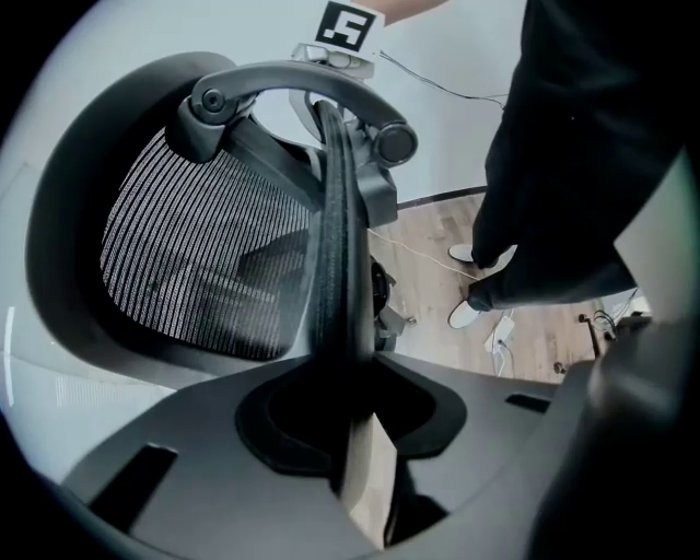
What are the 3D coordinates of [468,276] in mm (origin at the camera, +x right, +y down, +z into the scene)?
(765, -12, 931)

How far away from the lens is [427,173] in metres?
0.97

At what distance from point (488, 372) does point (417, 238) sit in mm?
995

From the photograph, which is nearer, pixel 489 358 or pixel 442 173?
pixel 489 358

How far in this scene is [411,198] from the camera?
3.834 feet

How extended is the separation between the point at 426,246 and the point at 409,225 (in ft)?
0.71

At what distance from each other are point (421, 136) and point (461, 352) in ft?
4.30

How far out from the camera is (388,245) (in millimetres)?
1202

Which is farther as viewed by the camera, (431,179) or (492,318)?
(431,179)

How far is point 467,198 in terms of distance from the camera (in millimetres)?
1077

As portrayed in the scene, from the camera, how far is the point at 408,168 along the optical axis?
95.3 cm

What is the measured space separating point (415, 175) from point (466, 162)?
1.247ft

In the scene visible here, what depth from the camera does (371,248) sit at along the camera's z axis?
1.25 metres

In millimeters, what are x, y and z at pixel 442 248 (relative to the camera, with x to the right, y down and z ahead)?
(640, -203, 1047)

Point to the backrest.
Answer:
(335,286)

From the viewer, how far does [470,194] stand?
1057mm

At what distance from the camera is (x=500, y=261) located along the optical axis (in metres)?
0.87
